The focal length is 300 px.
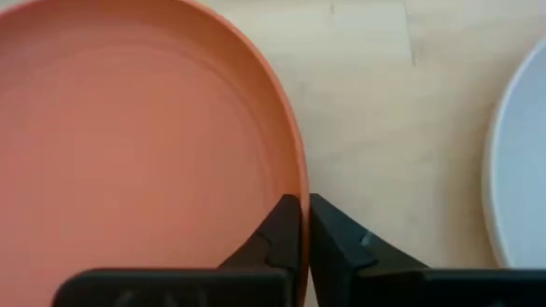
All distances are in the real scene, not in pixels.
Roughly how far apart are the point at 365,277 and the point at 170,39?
0.132 m

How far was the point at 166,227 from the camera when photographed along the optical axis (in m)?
0.126

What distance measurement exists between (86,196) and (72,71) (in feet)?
0.208

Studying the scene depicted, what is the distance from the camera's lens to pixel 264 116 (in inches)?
4.88

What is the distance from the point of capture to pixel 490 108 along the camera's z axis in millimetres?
139

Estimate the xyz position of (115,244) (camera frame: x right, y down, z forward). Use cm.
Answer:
(-6.7, 3.9, 12.7)

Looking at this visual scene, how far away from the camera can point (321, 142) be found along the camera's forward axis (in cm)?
14.0

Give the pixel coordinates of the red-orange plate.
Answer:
(130,152)

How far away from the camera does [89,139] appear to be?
0.464ft

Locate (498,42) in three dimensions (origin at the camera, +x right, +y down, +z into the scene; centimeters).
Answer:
(11.1, -5.4, 14.8)

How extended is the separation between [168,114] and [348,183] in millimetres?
88

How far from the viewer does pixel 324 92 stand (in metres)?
0.146

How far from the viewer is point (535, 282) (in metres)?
0.035

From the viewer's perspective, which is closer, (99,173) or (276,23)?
(99,173)

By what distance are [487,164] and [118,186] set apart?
15.9 cm

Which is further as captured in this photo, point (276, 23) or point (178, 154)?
point (276, 23)

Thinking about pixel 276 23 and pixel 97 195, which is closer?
pixel 97 195

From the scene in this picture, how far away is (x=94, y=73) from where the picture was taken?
0.481ft
